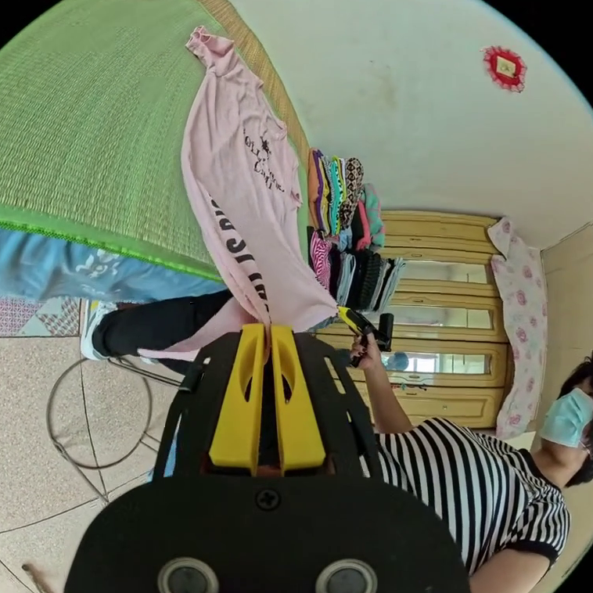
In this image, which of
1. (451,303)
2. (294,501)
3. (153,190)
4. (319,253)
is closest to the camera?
(294,501)

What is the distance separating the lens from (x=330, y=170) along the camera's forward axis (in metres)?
1.011

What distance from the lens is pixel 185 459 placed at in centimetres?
4.9

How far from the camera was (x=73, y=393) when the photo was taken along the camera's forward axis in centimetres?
41.9

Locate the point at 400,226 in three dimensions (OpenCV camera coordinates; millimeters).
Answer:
(824, -567, 1631)

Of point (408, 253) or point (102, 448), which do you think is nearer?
point (102, 448)

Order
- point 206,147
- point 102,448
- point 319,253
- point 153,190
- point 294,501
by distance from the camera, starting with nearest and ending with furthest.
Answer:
point 294,501 → point 153,190 → point 206,147 → point 102,448 → point 319,253

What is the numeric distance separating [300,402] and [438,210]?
6.915 feet

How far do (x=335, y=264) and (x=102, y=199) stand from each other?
1.235 meters

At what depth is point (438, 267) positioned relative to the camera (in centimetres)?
155.5

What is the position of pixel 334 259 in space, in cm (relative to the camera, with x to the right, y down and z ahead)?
(22.8, -22.4, 132.2)

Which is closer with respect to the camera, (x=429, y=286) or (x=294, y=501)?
(x=294, y=501)

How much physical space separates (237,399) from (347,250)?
1.455 m

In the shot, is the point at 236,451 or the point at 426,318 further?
the point at 426,318

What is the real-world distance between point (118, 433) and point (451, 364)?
2.091 metres

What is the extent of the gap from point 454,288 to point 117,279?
1932 mm

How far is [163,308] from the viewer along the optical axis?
401mm

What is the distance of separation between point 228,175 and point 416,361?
168.7cm

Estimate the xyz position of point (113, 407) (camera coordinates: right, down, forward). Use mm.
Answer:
(-663, 384, 552)

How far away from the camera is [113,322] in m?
0.463

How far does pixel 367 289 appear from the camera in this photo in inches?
50.74

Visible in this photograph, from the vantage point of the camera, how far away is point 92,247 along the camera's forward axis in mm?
161

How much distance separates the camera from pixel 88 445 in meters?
0.412
